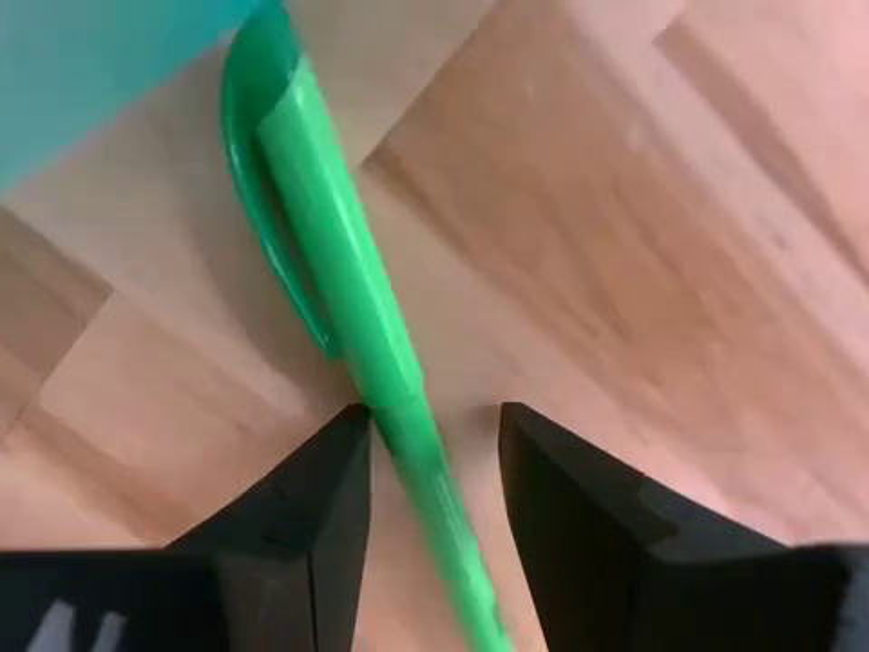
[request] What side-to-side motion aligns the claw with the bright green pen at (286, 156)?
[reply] 1 in left
